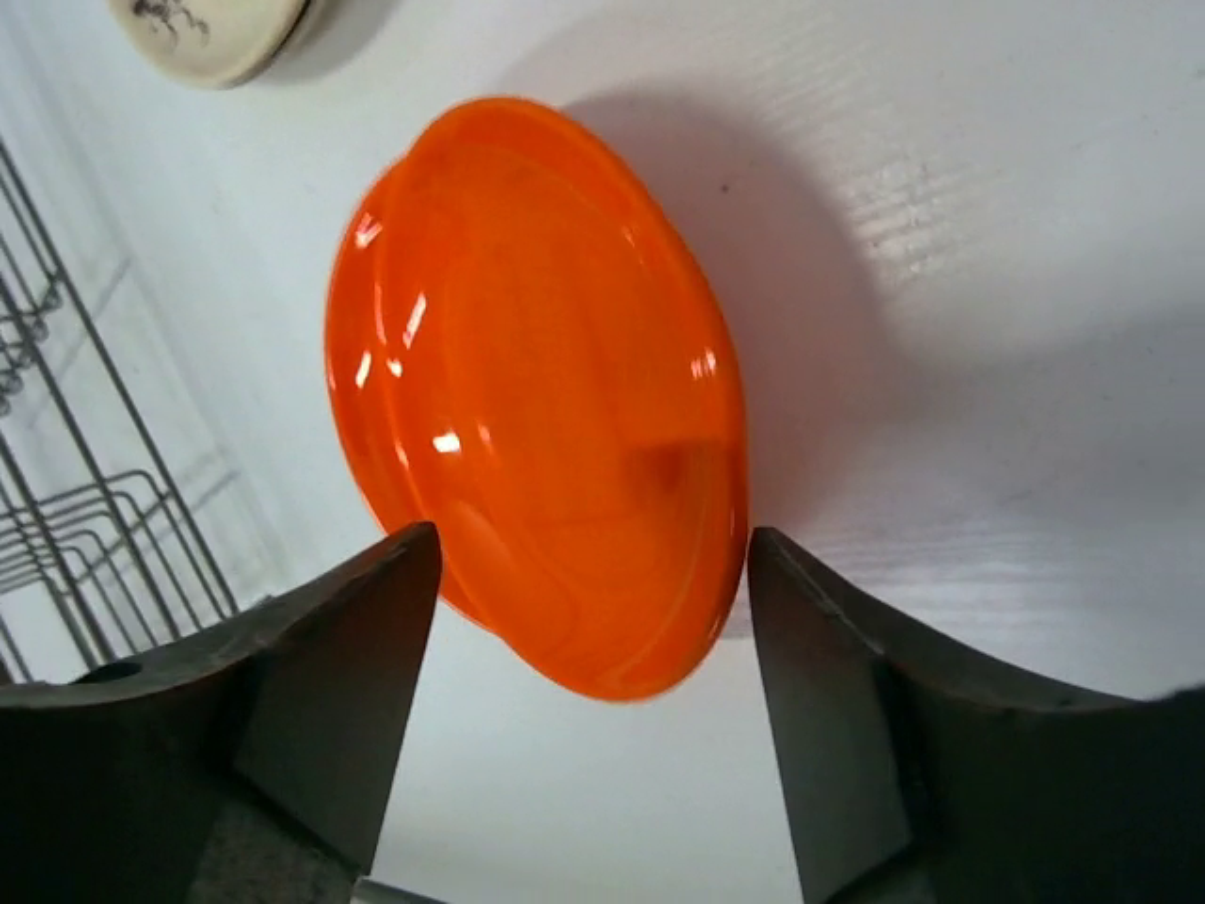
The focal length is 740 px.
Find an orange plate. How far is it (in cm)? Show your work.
Position in the image: (353, 347)
Opposite edges: (353, 217), (381, 526)
Apparent size = √((381 - 353)² + (526 - 217)²) = 310 px
Physical size ≈ 9.5 cm
Depth = focal length · physical size / apparent size = 740 · 9.5 / 310 = 22.7 cm
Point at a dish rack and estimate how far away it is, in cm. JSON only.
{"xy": [110, 569], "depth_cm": 42.1}
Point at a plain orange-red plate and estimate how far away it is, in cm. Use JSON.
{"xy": [558, 419], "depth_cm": 18.6}
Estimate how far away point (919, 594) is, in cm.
17.2
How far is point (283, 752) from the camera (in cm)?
8.4
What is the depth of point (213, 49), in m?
0.239
